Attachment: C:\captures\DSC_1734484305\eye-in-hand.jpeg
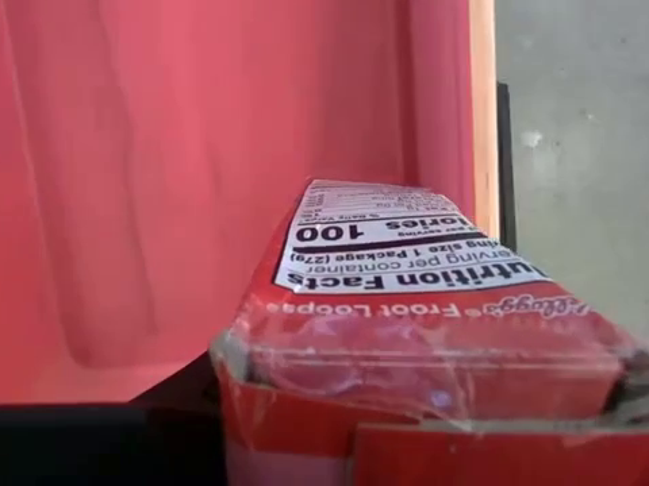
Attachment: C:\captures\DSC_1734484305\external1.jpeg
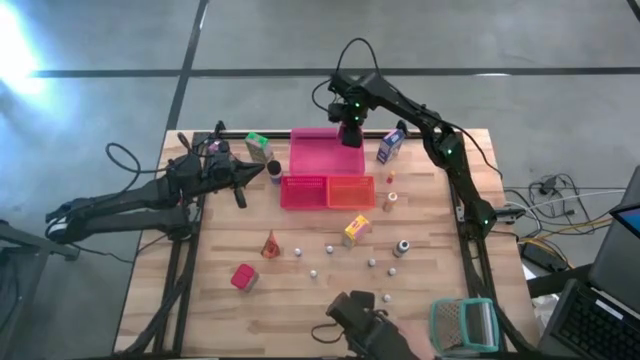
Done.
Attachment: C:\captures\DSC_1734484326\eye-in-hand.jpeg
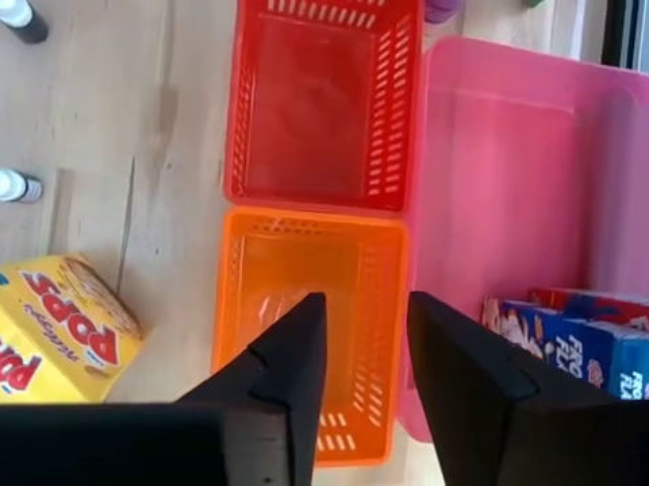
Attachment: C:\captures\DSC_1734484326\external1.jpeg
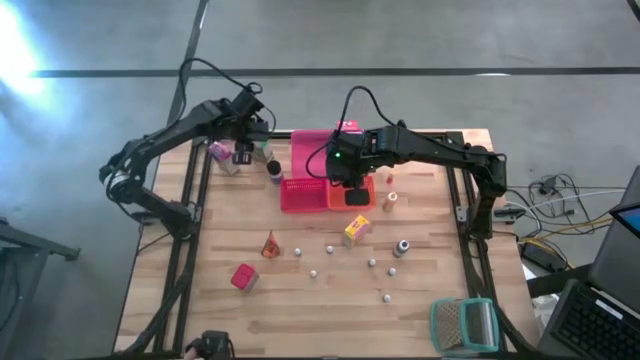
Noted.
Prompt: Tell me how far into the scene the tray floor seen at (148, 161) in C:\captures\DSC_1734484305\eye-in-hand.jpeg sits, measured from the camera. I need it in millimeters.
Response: 200 millimeters

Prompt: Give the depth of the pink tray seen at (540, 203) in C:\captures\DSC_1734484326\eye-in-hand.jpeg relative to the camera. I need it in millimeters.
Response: 358 millimeters

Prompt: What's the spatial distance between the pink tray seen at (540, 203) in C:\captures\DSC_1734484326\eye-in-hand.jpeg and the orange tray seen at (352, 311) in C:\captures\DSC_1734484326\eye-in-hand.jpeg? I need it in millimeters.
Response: 182 millimeters

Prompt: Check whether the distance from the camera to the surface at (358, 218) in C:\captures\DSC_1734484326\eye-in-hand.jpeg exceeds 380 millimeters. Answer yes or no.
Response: no

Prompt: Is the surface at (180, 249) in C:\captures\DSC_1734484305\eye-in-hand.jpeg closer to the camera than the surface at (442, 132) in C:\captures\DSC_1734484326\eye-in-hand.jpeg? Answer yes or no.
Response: yes

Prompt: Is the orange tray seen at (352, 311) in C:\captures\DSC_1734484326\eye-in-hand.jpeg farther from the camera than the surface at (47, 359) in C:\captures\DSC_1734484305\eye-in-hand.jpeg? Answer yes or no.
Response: yes

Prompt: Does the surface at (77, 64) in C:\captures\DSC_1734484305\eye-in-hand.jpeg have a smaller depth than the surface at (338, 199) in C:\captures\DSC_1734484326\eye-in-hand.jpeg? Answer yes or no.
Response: yes

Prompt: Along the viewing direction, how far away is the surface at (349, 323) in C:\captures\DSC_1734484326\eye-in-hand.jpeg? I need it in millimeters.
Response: 324 millimeters

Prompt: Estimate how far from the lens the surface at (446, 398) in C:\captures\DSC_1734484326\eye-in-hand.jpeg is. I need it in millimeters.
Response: 82 millimeters

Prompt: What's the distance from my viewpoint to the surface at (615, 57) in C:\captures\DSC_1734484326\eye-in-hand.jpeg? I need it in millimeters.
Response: 361 millimeters

